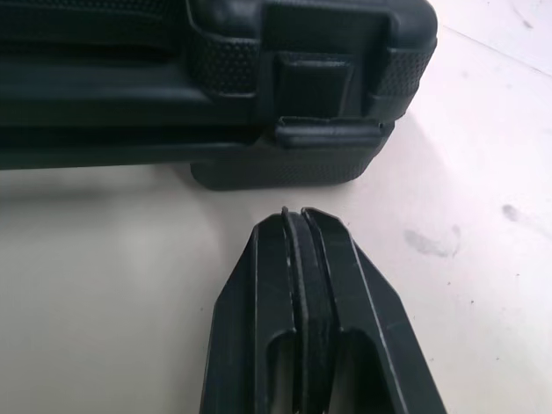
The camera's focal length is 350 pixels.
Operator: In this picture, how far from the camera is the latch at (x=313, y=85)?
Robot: Around 3.0 in
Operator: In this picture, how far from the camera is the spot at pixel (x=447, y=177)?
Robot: Around 5.7 in
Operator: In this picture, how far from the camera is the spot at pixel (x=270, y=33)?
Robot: Around 2.7 in
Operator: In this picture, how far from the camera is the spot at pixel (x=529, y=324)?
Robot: Around 4.3 in
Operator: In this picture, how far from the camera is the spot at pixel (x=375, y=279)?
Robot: Around 2.6 in
